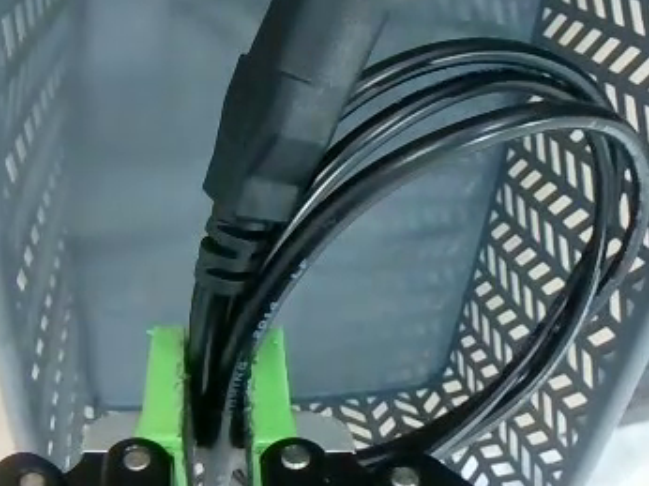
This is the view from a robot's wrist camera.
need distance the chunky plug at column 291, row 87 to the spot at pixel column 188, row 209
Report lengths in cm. about 21.2cm
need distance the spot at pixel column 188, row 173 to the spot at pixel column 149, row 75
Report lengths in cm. about 4.7cm
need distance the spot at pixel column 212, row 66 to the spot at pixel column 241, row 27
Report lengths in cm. about 2.1cm
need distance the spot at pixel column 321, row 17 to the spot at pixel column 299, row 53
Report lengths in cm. about 0.7cm
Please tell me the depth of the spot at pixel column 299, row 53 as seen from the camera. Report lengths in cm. about 10.4cm
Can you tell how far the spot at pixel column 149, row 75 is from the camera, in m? about 0.278m
